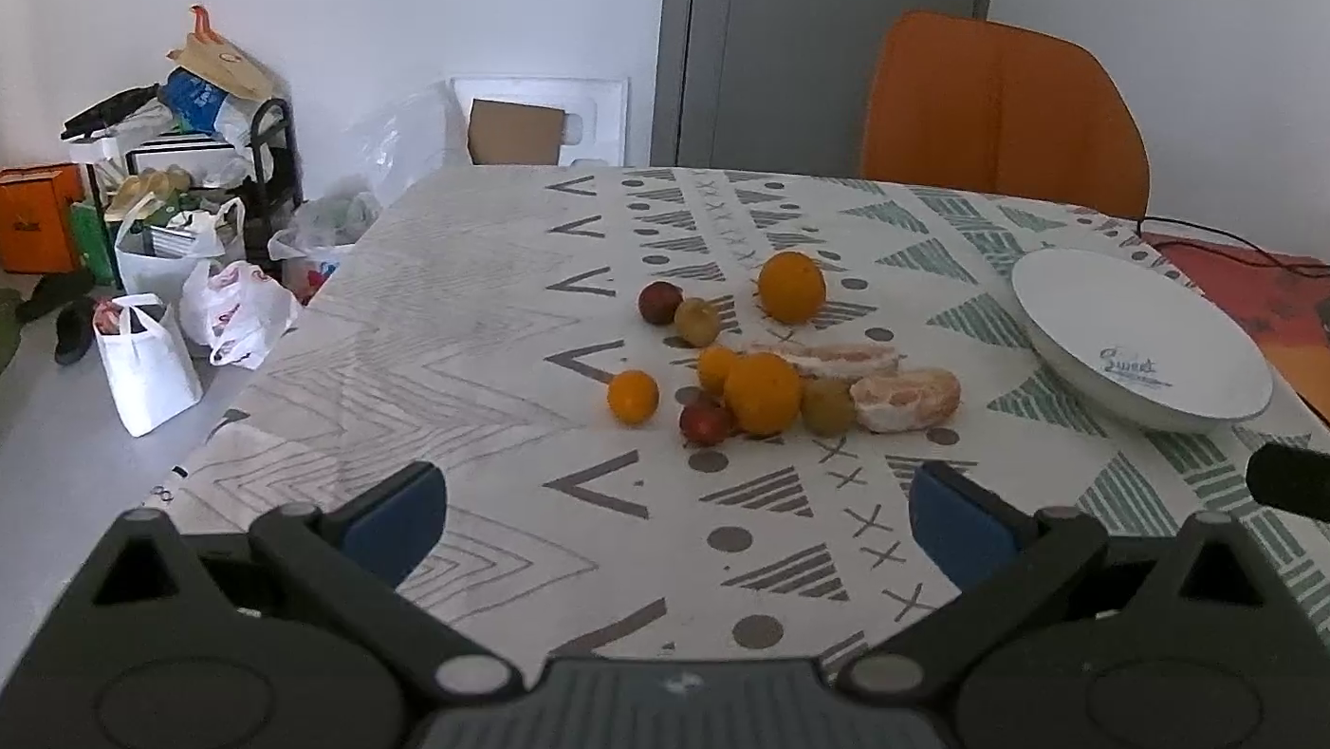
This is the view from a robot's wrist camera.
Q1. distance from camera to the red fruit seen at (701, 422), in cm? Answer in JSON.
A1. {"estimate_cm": 32.0}

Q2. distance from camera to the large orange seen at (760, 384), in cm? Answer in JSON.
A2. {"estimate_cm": 32.8}

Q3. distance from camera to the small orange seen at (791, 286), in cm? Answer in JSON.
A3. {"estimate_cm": 41.5}

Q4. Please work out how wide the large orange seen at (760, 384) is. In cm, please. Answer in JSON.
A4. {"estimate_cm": 3.7}

